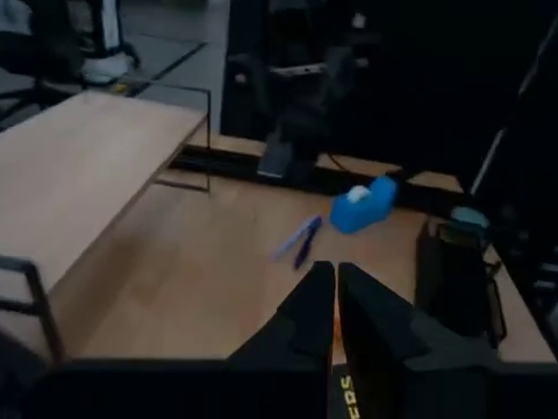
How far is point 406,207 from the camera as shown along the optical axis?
732mm

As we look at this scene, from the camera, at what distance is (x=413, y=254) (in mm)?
614

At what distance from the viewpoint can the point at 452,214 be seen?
0.665 m

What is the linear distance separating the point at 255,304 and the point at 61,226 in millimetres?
241

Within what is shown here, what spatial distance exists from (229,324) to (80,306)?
0.574ft

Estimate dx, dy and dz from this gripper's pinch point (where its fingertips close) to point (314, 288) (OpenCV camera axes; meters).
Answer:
(-0.008, -0.002, -0.024)

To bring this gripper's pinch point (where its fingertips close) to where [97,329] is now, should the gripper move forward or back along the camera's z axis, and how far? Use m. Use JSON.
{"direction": "forward", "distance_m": 0.317}

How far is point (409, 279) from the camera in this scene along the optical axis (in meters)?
0.560

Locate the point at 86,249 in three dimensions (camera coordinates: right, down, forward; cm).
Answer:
(-16.2, 3.4, 32.5)

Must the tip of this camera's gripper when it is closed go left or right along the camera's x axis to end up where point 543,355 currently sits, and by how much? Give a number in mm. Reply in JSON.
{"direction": "right", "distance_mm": 329}

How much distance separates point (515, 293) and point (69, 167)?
63.9 cm

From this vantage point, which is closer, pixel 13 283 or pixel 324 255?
pixel 13 283

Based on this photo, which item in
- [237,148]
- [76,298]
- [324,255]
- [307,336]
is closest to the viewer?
[307,336]

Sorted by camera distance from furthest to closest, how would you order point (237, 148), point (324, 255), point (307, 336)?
1. point (237, 148)
2. point (324, 255)
3. point (307, 336)

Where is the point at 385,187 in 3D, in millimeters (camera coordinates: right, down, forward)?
(189, -38, 659)

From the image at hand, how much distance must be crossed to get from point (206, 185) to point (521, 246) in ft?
1.937

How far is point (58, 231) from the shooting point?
33.9 centimetres

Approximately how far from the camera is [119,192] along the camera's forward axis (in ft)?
1.310

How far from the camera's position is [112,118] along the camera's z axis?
555mm

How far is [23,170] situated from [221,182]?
1.170ft

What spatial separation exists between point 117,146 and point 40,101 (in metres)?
2.409

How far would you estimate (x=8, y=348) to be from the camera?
23.3 centimetres

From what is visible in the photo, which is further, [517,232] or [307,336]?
[517,232]

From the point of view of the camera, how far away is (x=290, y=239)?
1.958 ft

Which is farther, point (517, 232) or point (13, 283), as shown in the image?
point (517, 232)

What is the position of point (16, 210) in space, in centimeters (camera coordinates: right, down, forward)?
(-24.1, 0.1, 35.6)

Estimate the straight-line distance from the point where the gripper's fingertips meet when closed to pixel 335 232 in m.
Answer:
0.536
